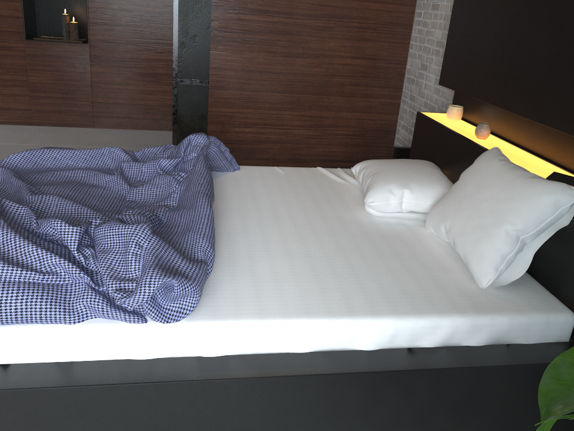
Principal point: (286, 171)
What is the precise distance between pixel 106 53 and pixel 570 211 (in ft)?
13.6

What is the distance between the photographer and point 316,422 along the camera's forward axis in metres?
1.47

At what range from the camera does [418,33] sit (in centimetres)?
366

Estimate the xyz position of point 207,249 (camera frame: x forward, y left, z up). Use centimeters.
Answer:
(161, 26, -25)

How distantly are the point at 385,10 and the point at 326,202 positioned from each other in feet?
6.41

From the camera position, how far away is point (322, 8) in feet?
11.8

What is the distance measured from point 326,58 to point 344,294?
8.05ft

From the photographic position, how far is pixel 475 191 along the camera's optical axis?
74.9 inches

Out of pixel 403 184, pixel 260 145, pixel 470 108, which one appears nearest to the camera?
pixel 403 184

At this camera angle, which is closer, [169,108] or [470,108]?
[470,108]

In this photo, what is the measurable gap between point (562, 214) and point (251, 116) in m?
2.50

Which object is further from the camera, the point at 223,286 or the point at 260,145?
the point at 260,145

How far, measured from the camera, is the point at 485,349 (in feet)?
5.19

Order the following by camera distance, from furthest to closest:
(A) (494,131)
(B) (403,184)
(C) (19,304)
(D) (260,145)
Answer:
(D) (260,145) → (A) (494,131) → (B) (403,184) → (C) (19,304)

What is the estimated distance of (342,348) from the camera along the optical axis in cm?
153

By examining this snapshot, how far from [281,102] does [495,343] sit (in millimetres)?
2537

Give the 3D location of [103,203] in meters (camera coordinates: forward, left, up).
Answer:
(1.97, 0.73, -0.13)

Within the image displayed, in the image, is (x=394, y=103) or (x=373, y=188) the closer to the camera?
(x=373, y=188)

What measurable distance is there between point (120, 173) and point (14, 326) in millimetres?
940

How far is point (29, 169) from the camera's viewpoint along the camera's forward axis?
2.21 meters

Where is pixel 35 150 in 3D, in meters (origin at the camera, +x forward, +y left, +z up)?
(2.25, 1.14, 0.09)

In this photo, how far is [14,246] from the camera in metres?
1.43

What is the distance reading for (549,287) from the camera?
71.9 inches
